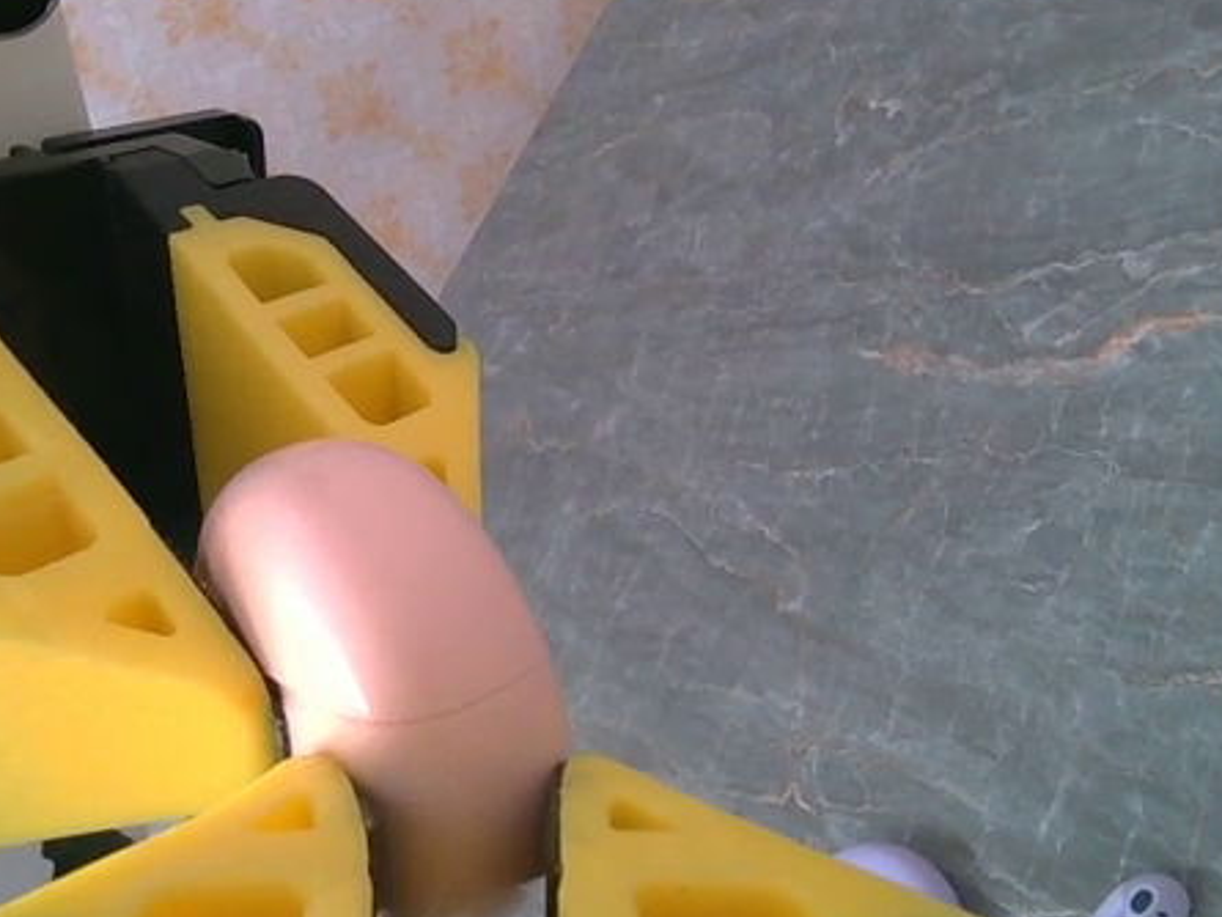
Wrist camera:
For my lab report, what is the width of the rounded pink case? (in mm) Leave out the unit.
23
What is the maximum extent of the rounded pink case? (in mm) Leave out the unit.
42
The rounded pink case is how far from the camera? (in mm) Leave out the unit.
86
